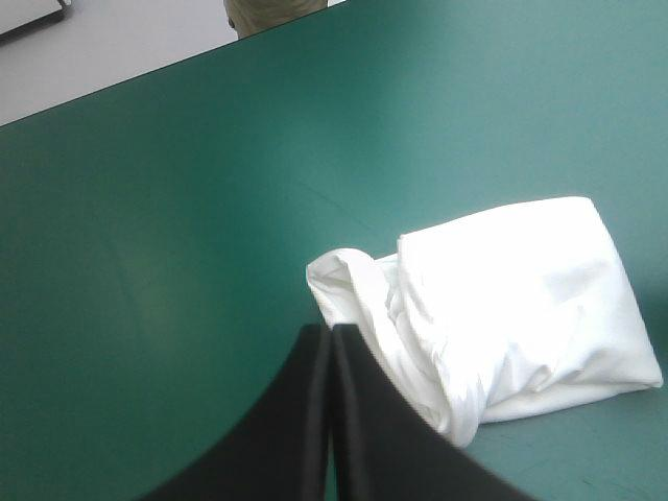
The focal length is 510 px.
Is the separation between point x=260, y=166 and the camera under 0.2m?

No

I want to know how far point x=364, y=163 is from the camera. (Unit: meters)

0.515m

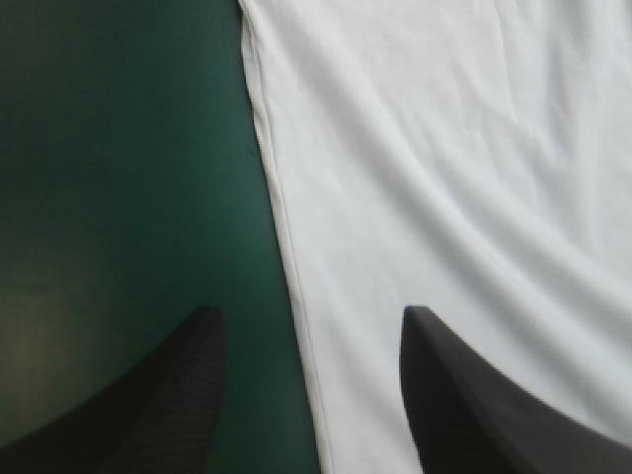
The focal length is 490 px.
Is the separation between the T-shirt located at x=444, y=148 and the camera under 0.5m?

Yes

I want to know how far point x=276, y=176 is from the camera. (Unit: meters)

0.223m

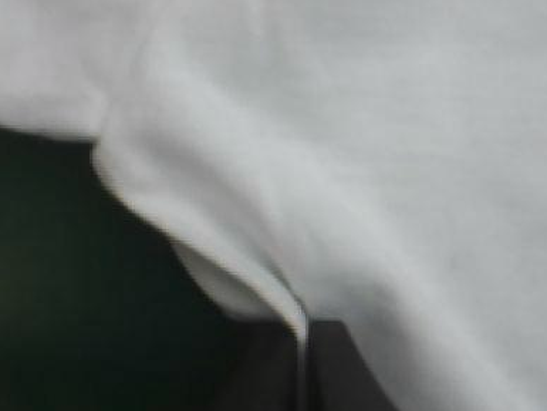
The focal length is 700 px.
Is the separation between the T-shirt located at x=490, y=95 and the camera under 0.05m?

No

I want to know how far point x=46, y=3 is from the camera. (Unit: meters)

0.111m

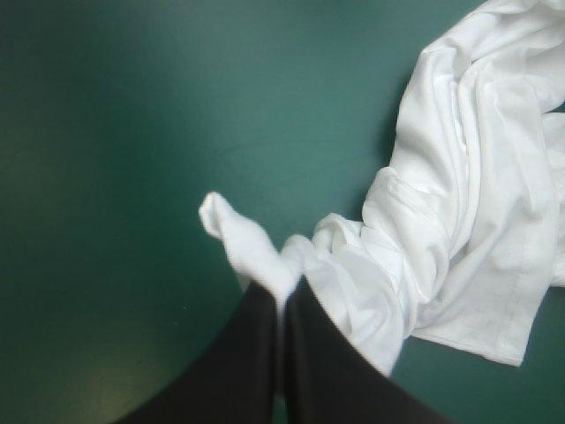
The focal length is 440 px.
Is the separation between point x=365, y=105 and the camera under 0.3m?

No

I want to know how far point x=126, y=178 is from the camera. (Unit: meters)

0.371m

